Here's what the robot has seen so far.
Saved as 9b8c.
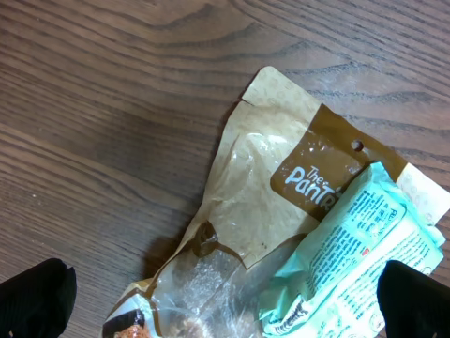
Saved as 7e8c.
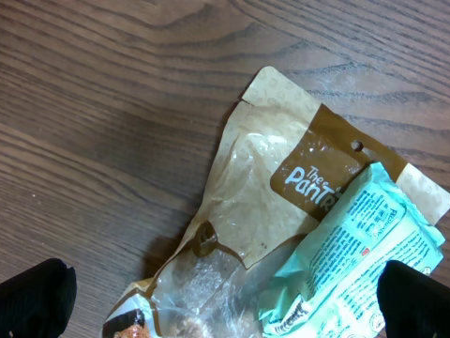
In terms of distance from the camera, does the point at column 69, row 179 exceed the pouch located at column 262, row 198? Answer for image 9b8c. yes
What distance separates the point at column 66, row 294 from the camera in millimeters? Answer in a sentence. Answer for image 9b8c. The depth of the point at column 66, row 294 is 93 mm.
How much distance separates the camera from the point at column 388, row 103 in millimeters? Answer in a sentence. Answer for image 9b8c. The point at column 388, row 103 is at a depth of 192 mm.
